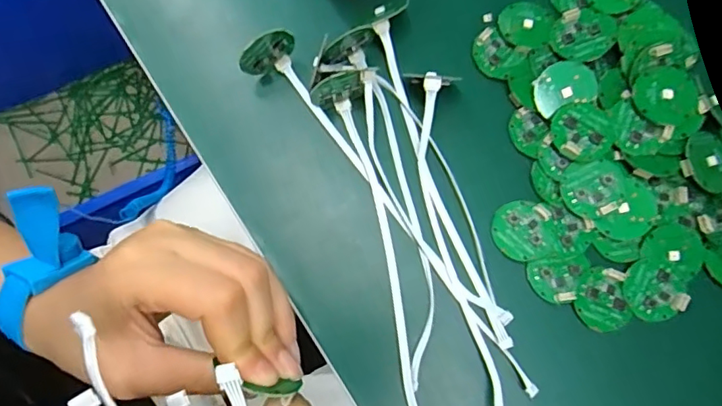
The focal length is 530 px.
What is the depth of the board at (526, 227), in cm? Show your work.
Edge pixels: (490, 233), (550, 233)
True size ≈ 3.4 cm
Apparent size = 550 − 490 = 60 px
Distance from the camera = focal length × true size ÷ apparent size = 530 × 3.4 ÷ 60 = 30.0 cm
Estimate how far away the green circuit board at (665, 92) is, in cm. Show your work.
Edge pixels: (631, 97), (699, 96)
True size ≈ 3.9 cm
Apparent size = √((699 − 631)² + (97 − 96)²) = 68 px
Distance from the camera = focal length × true size ÷ apparent size = 530 × 3.9 ÷ 68 = 30.4 cm
